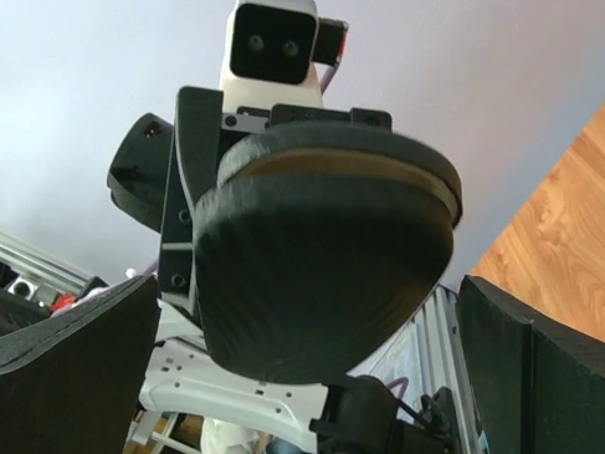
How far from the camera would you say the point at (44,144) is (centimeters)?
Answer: 79.9
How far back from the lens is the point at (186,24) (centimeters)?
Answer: 69.0
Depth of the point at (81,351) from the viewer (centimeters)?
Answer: 10.5
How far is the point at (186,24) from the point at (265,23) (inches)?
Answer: 18.6
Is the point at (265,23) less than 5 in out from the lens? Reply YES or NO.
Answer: NO.
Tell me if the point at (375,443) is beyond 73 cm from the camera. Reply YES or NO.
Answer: NO.
